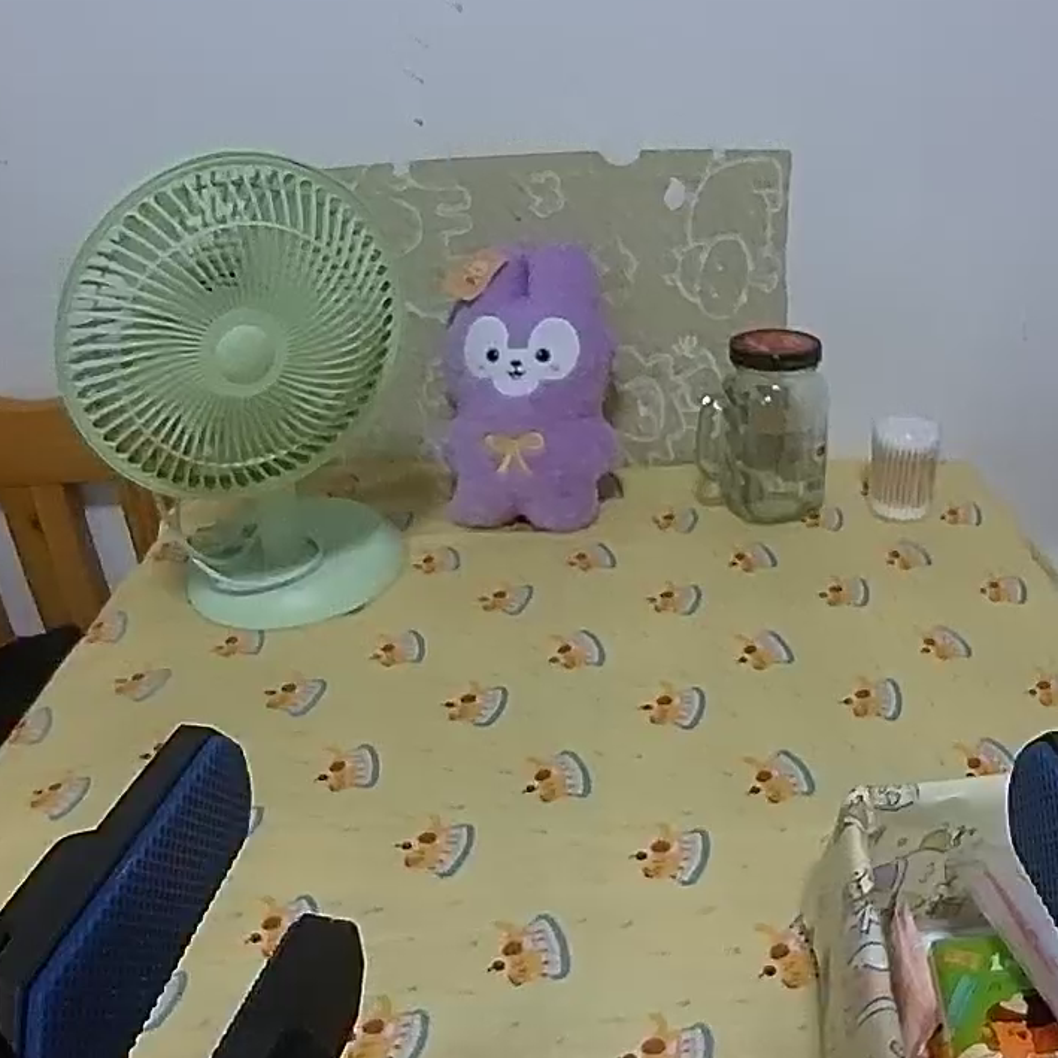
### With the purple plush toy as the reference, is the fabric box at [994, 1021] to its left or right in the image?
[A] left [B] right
[B]

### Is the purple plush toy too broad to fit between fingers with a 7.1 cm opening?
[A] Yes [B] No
[A]

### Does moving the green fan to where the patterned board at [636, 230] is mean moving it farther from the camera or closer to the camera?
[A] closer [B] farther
[B]

